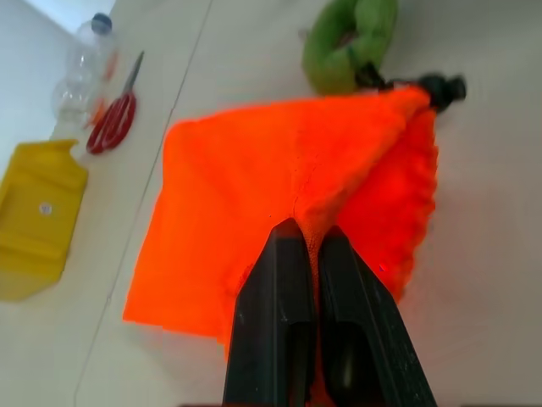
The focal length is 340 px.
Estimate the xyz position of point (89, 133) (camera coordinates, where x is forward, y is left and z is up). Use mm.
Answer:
(464, 251, 103)

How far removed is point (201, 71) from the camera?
1.082 ft

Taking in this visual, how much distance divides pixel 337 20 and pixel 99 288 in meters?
0.275

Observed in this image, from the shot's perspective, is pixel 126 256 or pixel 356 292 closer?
pixel 356 292

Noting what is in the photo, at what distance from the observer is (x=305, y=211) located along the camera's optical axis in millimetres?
82

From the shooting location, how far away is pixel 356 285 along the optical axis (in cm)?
6.7

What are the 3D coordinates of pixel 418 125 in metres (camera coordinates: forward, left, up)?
(0.111, -0.050, 0.027)

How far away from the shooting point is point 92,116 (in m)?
0.462

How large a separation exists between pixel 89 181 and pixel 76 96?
0.136 meters

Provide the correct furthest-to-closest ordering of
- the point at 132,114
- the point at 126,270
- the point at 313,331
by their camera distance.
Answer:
the point at 132,114, the point at 126,270, the point at 313,331

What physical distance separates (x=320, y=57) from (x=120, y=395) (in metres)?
0.241

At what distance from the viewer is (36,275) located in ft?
1.077

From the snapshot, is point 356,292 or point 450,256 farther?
point 450,256

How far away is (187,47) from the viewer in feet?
1.229

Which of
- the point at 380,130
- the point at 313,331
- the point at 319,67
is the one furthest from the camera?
the point at 319,67

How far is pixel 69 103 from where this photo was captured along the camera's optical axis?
0.442m

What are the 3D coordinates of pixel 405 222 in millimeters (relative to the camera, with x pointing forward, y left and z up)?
(117, -47, -5)

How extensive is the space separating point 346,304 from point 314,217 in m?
0.024

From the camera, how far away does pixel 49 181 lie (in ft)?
1.202

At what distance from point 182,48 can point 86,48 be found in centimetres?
21.1

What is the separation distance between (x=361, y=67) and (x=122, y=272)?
23.4 cm

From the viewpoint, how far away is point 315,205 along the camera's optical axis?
3.23 inches

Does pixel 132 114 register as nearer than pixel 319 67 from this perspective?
No
